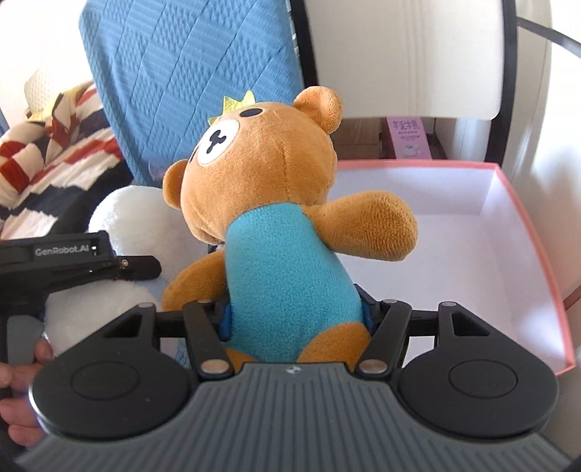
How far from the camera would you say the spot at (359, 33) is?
11.0 inches.
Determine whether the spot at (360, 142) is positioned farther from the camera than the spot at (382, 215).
Yes.
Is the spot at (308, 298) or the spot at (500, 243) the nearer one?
The spot at (308, 298).
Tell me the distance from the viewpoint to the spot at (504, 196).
12.2 inches.
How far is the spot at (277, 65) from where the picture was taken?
10.8 inches.
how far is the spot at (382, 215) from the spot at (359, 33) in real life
12.7 inches.
